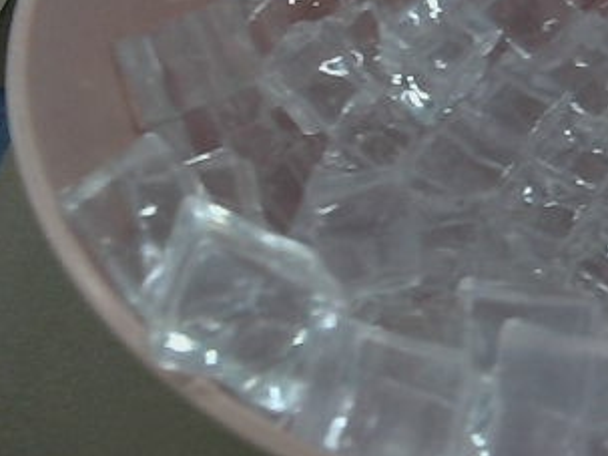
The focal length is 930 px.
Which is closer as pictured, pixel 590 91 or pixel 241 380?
pixel 241 380

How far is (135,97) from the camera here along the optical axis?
207 millimetres

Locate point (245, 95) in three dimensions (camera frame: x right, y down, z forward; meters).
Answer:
(-0.013, -0.031, 0.214)

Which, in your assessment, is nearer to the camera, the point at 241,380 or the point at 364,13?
the point at 241,380

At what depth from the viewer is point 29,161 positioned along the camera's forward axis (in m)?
0.155

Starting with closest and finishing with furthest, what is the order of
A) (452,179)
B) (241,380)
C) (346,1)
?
1. (241,380)
2. (452,179)
3. (346,1)

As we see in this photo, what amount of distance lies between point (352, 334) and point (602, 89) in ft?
0.391

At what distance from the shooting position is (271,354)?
0.136 m

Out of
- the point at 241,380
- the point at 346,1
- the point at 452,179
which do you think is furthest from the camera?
the point at 346,1

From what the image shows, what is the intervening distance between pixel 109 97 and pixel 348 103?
54mm

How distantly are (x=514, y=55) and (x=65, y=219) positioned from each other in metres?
0.122

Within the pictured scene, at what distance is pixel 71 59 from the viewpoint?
189 mm

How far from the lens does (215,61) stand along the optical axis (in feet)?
0.694

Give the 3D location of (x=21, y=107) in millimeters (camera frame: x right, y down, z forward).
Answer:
(-49, -21, 163)

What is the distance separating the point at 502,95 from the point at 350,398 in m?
0.108

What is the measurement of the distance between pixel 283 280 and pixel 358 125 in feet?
0.258

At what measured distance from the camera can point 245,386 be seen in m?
0.133

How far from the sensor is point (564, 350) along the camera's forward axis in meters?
0.137

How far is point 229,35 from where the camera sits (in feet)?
0.700

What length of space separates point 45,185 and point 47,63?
3.8 cm

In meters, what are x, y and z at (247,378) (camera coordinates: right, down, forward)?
(-0.008, 0.021, 0.133)

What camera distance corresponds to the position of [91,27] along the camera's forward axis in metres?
0.196

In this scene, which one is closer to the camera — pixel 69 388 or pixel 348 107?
pixel 348 107
